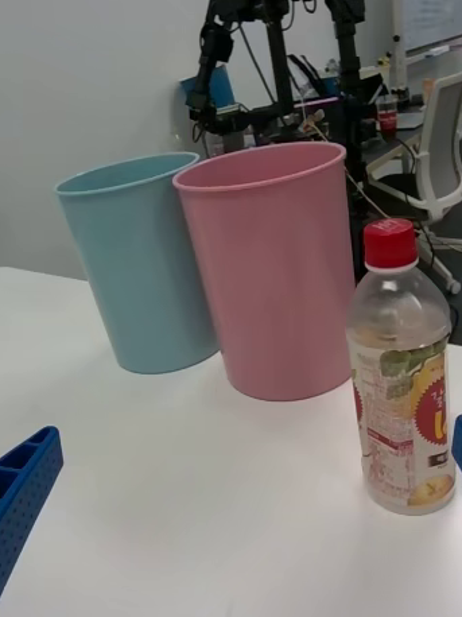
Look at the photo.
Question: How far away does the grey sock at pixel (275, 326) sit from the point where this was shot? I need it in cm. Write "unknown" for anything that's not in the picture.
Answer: unknown

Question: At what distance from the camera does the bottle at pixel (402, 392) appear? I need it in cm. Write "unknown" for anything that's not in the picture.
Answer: About 33.1 cm.

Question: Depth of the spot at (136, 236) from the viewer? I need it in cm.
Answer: About 54.0 cm.

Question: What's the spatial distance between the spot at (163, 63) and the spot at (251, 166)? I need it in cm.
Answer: About 173.1 cm.

